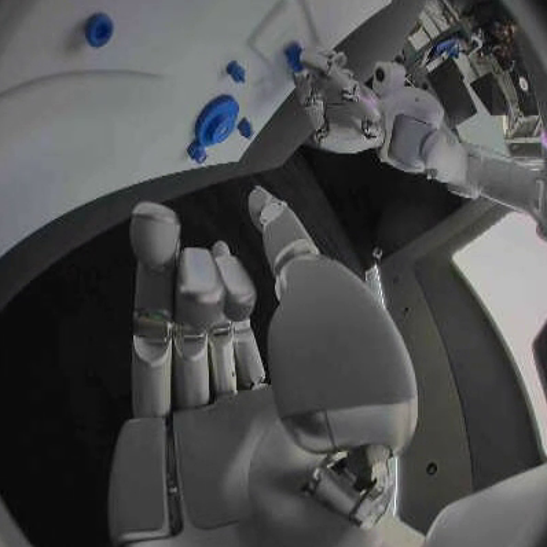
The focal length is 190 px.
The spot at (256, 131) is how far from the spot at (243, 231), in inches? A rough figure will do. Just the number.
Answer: 29
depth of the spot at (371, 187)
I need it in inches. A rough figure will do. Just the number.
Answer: 91
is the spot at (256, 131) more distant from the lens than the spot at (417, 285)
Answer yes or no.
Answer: no
